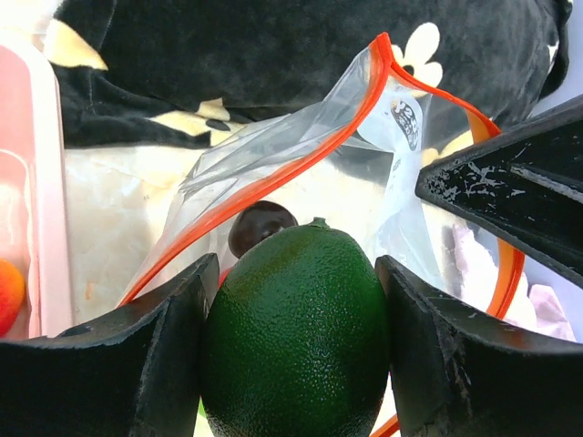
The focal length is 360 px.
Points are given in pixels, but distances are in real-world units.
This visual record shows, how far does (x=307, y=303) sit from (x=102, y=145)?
1.104 ft

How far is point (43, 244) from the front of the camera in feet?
0.547

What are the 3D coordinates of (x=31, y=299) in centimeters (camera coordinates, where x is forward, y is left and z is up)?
(26.9, 20.2, -6.1)

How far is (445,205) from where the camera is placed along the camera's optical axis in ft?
0.440

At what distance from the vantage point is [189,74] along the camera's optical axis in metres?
0.356

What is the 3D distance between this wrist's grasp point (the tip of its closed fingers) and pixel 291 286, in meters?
0.046

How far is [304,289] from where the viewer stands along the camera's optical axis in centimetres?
10.2

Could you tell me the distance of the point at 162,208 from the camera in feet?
1.183

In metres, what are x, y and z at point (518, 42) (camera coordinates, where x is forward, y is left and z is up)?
(0.454, -0.287, 0.228)

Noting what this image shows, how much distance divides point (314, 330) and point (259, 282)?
0.022 m

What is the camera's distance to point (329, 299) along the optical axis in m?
0.102

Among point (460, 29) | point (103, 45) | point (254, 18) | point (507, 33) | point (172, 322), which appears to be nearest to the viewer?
point (172, 322)

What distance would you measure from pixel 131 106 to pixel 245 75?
12.8cm

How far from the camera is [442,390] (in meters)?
0.077

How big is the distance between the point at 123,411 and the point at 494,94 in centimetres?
54.1

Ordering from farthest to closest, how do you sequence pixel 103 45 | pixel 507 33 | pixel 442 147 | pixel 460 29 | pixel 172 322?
1. pixel 442 147
2. pixel 507 33
3. pixel 460 29
4. pixel 103 45
5. pixel 172 322

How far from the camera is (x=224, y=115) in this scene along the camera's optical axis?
0.431m

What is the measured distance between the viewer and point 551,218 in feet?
0.365

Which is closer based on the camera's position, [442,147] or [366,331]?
[366,331]

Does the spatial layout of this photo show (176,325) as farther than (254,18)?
No

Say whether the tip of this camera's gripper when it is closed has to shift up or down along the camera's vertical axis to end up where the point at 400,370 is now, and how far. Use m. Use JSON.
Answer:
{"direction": "down", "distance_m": 0.028}

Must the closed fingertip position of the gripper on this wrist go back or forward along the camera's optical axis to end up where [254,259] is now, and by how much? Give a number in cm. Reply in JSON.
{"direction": "back", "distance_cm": 3.2}

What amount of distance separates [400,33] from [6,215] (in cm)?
40.7

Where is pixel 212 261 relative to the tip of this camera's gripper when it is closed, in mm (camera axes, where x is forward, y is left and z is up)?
(-12, 33, 3)

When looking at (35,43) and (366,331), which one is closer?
(366,331)

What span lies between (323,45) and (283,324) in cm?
33.1

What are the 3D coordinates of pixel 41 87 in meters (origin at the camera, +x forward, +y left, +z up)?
(0.196, 0.142, 0.073)
